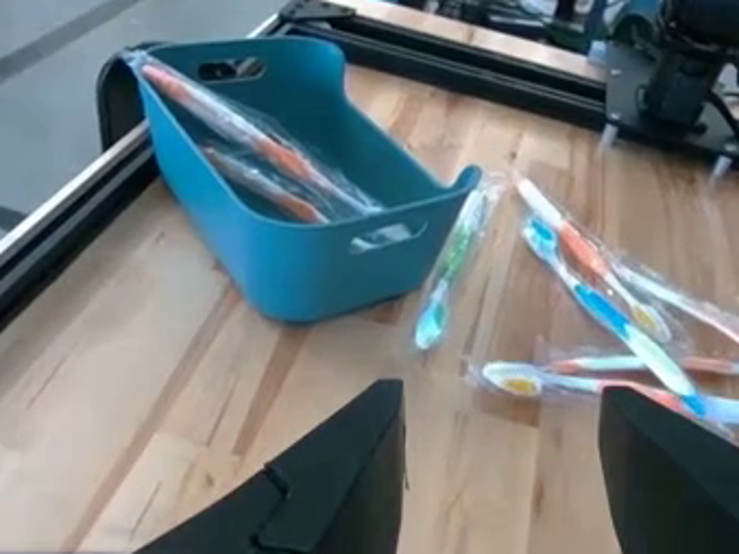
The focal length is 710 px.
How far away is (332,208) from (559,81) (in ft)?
1.193

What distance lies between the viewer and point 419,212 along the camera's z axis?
375 millimetres

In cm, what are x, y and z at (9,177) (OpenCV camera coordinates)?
(-92.6, -25.5, 193.9)

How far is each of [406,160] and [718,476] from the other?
400 mm

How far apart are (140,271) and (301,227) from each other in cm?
12.5

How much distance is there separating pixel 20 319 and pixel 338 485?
1.159 feet

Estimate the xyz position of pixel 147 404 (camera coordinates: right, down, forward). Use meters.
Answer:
(-0.105, 0.061, 0.346)

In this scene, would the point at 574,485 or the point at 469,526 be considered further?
the point at 574,485

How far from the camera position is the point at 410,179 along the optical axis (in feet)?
1.491

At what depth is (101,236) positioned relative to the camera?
0.436m

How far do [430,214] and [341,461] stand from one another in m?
0.313

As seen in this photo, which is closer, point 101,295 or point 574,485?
point 574,485

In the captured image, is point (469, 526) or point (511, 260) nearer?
point (469, 526)

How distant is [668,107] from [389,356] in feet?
1.329

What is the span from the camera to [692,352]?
42.7 centimetres

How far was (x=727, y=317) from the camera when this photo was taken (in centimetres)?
45.4

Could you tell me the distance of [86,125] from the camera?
2202 millimetres

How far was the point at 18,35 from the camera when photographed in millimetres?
2599

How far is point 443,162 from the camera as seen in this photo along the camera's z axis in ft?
1.847

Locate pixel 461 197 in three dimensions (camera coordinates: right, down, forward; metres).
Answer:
(0.051, -0.044, 0.390)

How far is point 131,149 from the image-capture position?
0.480 m

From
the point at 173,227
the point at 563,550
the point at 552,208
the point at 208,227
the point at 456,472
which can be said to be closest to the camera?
the point at 563,550

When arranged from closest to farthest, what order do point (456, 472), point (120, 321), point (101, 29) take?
point (456, 472)
point (120, 321)
point (101, 29)
